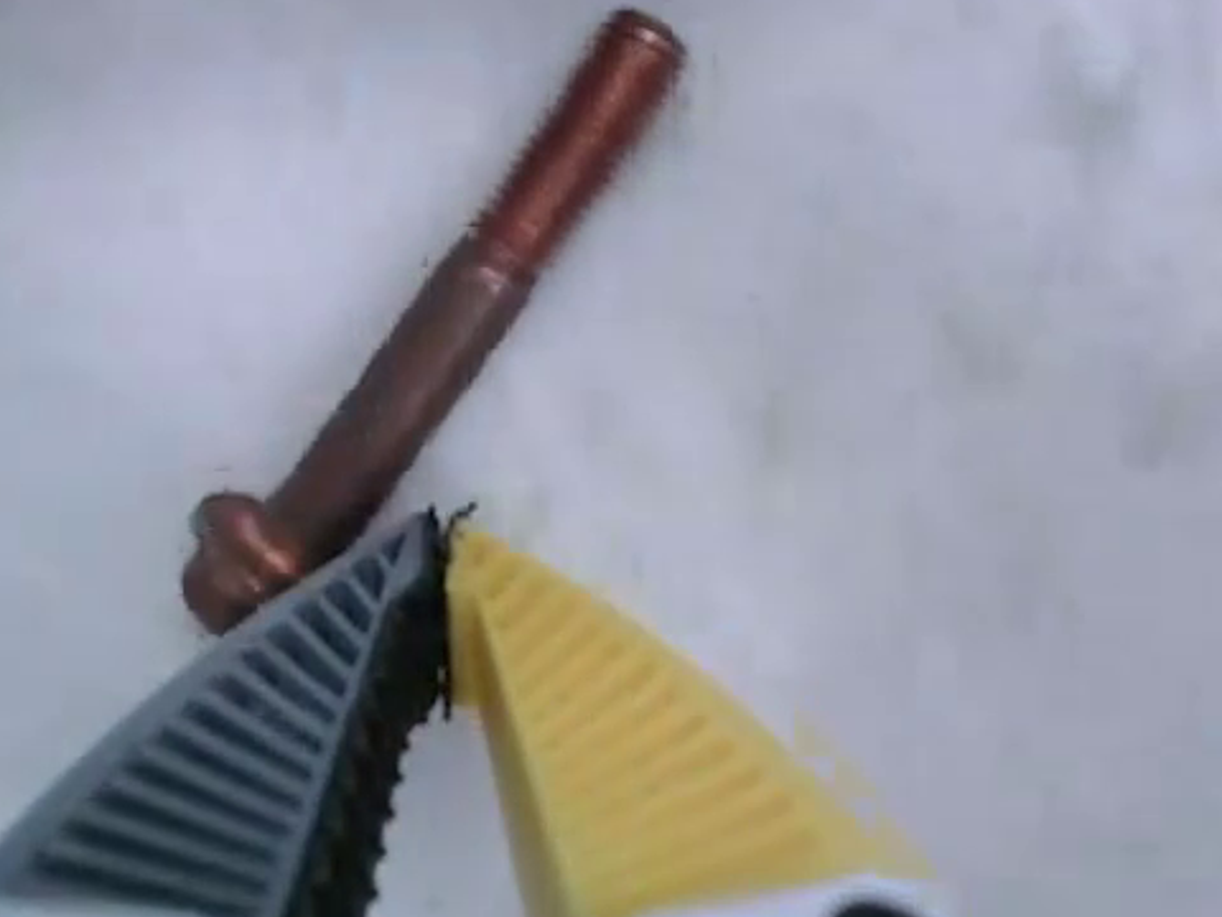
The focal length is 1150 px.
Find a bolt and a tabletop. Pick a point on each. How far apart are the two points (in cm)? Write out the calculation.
Bolt: at (436, 312), depth ≈ 13.6 cm
Tabletop: at (968, 248), depth ≈ 14.2 cm
Offset in the image plane ≈ 6.5 cm
Depth offset = 14.2 - 13.6 = 0.6 cm
Straight-line distance = sqrt(offset in the image plane^2 + depth offset^2) = sqrt(6.5^2 + 0.6^2) = 6.5 cm
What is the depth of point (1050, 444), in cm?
14.4
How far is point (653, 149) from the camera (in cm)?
14.0
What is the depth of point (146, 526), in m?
0.144
